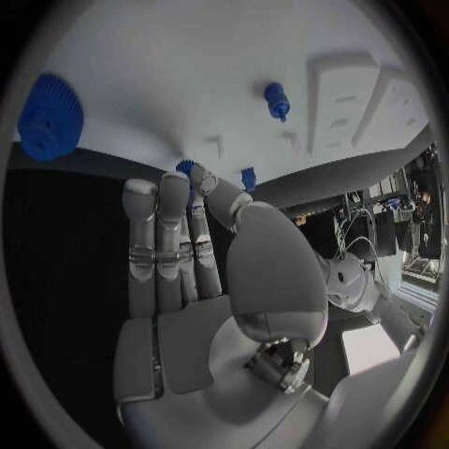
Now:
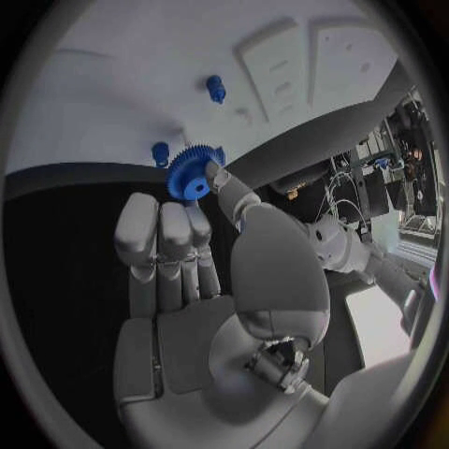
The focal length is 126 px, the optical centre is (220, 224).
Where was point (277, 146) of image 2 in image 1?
[306, 177]
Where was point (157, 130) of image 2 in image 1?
[189, 131]
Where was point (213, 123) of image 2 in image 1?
[256, 141]
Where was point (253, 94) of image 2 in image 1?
[308, 121]
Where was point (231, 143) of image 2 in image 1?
[267, 166]
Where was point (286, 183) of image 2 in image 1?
[298, 210]
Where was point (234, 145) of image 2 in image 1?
[270, 168]
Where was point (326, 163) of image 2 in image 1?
[340, 197]
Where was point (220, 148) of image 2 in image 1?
[251, 168]
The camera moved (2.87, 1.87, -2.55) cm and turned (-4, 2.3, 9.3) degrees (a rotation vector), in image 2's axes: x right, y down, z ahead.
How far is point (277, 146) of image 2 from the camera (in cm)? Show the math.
In image 1: (306, 177)
Lens distortion: too large to triangulate
Depth by eye ≈ 25.1 cm
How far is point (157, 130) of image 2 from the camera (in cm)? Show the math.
In image 1: (189, 131)
Lens distortion: too large to triangulate
Depth by eye ≈ 11.3 cm
